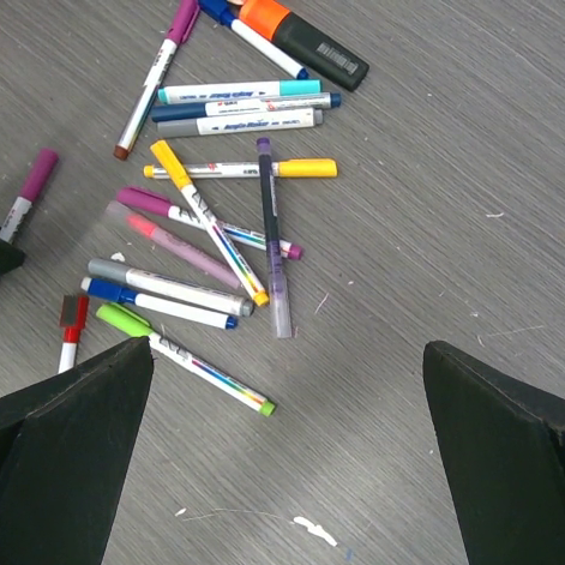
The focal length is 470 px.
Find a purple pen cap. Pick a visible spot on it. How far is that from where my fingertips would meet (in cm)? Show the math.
Where the fingertips would meet: at (285, 349), depth ≈ 14.9 cm
Purple pen cap: at (43, 164), depth ≈ 35.4 cm
Forward = object depth − fingertip depth = 35.4 − 14.9 = 20.5 cm
Right of the fingertips ≈ -18.6 cm
Down from the fingertips ≈ -11.5 cm
Total distance = √(forward² + right² + down²) = √(20.5² + (-18.6)² + (-11.5)²) = 30.0 cm
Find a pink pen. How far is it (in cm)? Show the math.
Location: (145, 227)
Edge pixels: (108, 205), (239, 282)
Size in the image = √((239 − 108)² + (282 − 205)²) = 152 px
Real size ≈ 11.3 cm
Depth = focal length × real size / size in the image = 470 × 11.3 / 152 = 34.9 cm
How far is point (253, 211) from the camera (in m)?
0.344
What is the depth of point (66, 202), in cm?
35.7
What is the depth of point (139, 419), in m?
0.141
